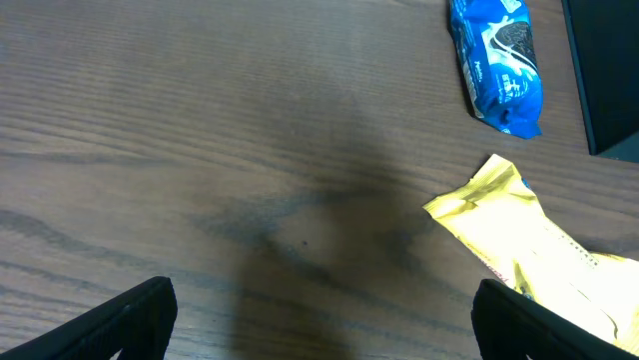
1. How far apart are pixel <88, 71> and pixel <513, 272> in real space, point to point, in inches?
12.8 in.
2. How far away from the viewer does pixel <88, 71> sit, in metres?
0.245 m.
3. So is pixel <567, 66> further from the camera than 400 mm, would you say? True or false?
False.
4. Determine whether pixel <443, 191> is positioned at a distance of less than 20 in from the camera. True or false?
True.
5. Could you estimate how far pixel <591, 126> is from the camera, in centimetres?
24.0 cm.
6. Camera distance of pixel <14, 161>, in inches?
8.4 in.
